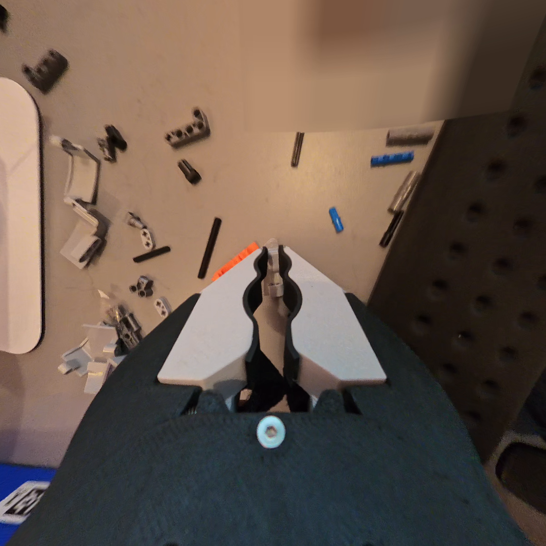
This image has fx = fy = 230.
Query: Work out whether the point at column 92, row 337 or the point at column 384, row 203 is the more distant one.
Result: point at column 92, row 337
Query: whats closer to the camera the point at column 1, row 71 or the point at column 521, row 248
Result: point at column 521, row 248
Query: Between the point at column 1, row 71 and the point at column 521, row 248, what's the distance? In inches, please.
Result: 14.9
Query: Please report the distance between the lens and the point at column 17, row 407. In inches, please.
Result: 8.7
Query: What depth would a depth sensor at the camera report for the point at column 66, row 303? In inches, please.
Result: 7.8
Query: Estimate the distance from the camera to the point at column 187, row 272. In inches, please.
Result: 6.9
